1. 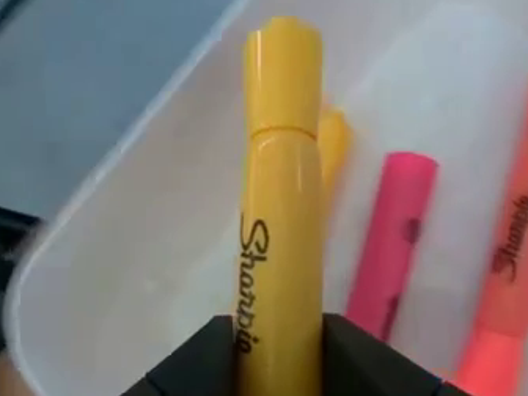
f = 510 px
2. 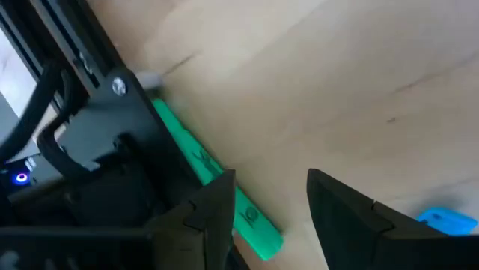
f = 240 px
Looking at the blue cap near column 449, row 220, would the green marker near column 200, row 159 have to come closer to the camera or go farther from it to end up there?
Closer.

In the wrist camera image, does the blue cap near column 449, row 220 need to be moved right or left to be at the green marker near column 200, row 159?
Left.

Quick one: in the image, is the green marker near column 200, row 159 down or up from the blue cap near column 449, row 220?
Up.

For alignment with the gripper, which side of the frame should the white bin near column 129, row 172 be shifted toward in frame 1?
Right.

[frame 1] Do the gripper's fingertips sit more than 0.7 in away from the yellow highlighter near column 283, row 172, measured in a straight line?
Yes.

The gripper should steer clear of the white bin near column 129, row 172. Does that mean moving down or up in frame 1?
Down.

